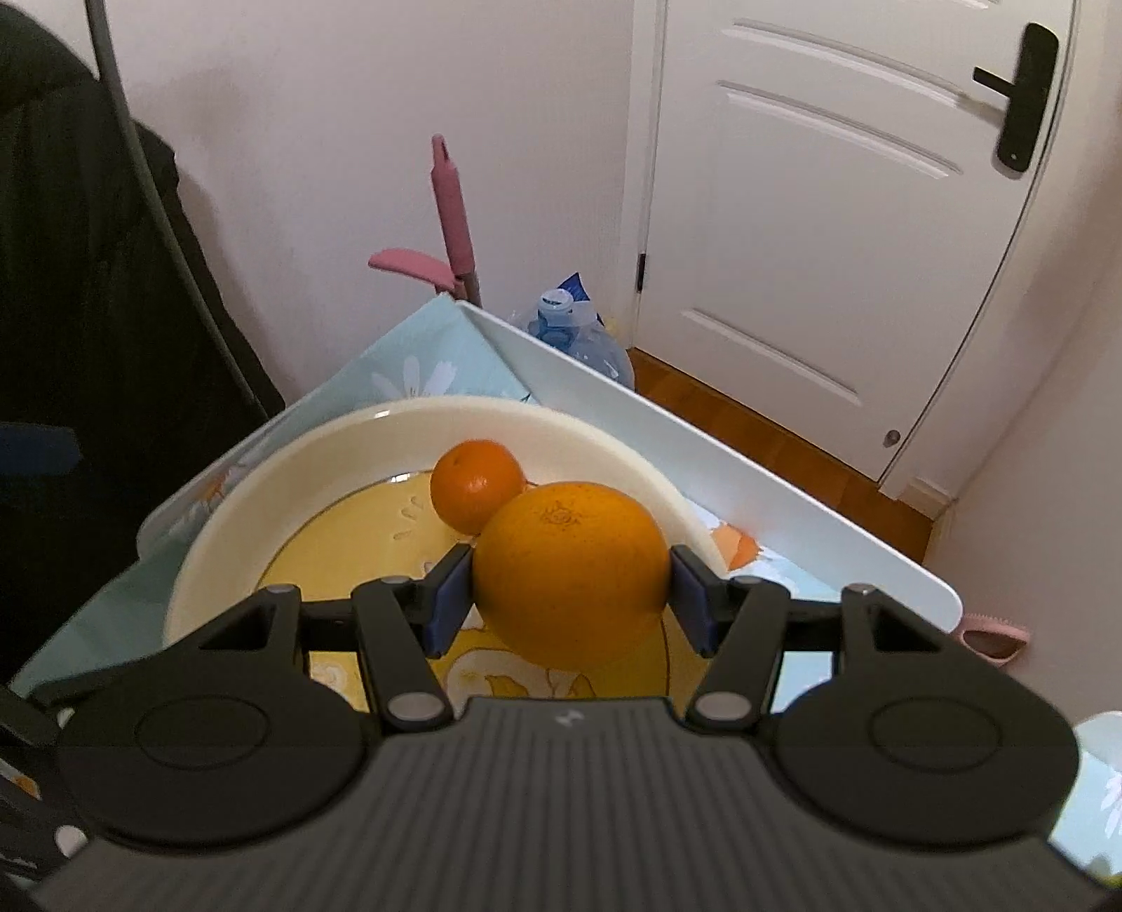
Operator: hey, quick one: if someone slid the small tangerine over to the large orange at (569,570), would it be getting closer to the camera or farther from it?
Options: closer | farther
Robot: closer
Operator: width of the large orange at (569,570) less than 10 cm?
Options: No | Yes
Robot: Yes
